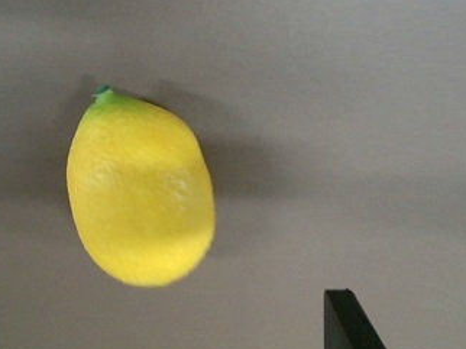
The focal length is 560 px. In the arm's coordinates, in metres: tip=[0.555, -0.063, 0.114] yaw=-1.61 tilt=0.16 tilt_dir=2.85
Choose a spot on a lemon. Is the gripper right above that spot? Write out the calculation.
Lemon: pixel (141, 188)
Spot straight below the gripper: (175, 201)
Gap right in the image ~ -0.013 m
Gap up in the image ~ 0.006 m
Image right, in the arm's axes = (cos(yaw), sin(yaw)) = (cos(-1.61), sin(-1.61)) = (-0.039, -0.999)
Image up, in the arm's axes = (-sin(yaw), cos(yaw)) = (0.999, -0.039)
Move = gap right * image right + gap up * image up = -0.013 * (-0.039, -0.999) + 0.006 * (0.999, -0.039) = (0.007, 0.013) m
Target = tip + move = (0.555, -0.063) + (0.007, 0.013) = (0.562, -0.050) m
Length of the move = sqrt(0.007**2 + 0.013**2) = 0.015 m
Lined up (within 0.02 m)? 0.015 < 0.02, so yes
